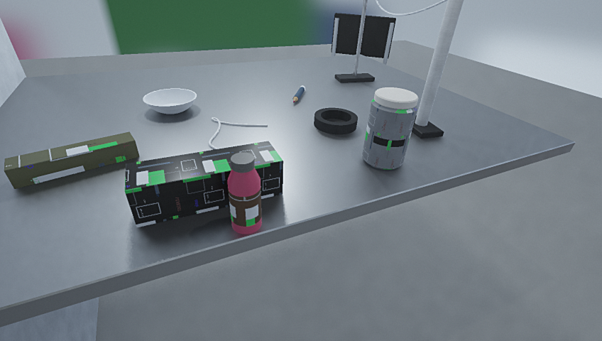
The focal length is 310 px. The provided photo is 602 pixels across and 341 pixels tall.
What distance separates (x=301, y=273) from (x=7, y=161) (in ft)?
3.49

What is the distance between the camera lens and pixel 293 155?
633 millimetres

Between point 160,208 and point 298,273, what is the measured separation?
0.99 m

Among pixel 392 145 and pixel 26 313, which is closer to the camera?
pixel 26 313

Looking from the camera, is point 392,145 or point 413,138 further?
point 413,138

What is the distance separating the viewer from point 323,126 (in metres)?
0.72

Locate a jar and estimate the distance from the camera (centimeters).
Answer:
[389,127], 55.0 centimeters

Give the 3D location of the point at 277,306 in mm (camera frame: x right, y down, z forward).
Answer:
(-92, 528, 1199)

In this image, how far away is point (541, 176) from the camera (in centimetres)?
208.6

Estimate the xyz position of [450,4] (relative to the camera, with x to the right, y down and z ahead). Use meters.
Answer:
(0.297, -0.329, 0.613)

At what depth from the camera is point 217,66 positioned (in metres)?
1.16

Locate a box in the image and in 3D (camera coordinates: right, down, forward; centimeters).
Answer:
(69, 159), at (-39.8, -1.9, 53.0)

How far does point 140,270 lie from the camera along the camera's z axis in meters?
0.39

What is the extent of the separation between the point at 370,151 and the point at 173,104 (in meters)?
0.54

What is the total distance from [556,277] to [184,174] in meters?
1.68

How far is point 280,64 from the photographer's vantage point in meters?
1.22

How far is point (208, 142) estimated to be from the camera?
663 mm

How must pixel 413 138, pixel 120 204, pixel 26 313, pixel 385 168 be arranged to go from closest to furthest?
1. pixel 26 313
2. pixel 120 204
3. pixel 385 168
4. pixel 413 138

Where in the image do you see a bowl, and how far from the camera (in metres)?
[170, 99], 0.828 metres

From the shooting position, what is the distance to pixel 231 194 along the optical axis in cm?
41.1
